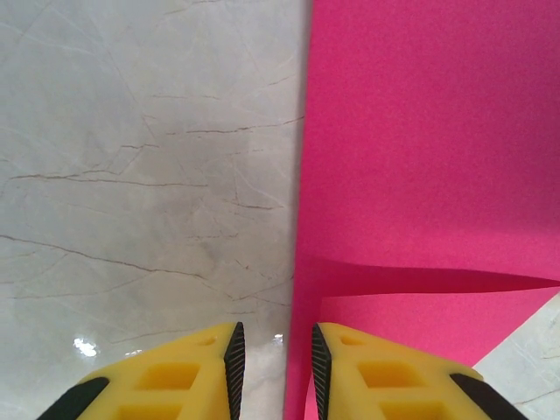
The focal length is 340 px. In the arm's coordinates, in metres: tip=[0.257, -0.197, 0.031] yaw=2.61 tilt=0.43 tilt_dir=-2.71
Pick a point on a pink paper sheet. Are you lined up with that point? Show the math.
Pink paper sheet: pixel (430, 190)
Going straight down, the gripper lands at: (264, 317)
Offset right in the picture ≈ 0.052 m
Offset up in the picture ≈ 0.039 m
Picture right, in the arm's axes = (cos(yaw), sin(yaw)) = (cos(2.61), sin(2.61)) = (-0.862, 0.507)
Picture up, in the arm's axes = (-sin(yaw), cos(yaw)) = (-0.507, -0.862)
Move = offset right · picture right + offset up · picture up = 0.052 · (-0.862, 0.507) + 0.039 · (-0.507, -0.862) = (-0.065, -0.007) m
New position = tip + move = (0.257, -0.197) + (-0.065, -0.007) = (0.192, -0.204) m
Length of the move = √((-0.065)² + (-0.007)²) = 0.065 m
Lined up (within 0.02 m)? 0.065 ≥ 0.02, so no
